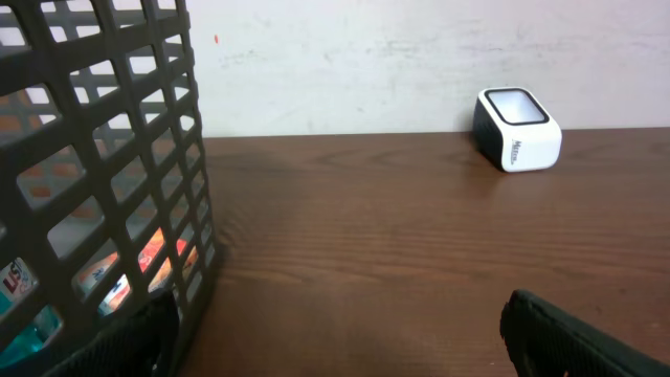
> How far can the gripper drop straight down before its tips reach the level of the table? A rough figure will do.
17 centimeters
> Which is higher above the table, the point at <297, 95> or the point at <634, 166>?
the point at <297, 95>
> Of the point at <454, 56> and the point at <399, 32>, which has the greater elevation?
the point at <399, 32>
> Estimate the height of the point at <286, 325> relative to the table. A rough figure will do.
0 centimeters
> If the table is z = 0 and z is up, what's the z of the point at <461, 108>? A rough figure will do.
4 centimeters
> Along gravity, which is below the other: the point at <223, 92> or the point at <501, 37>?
the point at <223, 92>
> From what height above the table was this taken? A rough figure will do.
24 centimeters
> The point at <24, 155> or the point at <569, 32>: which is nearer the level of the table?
the point at <569, 32>
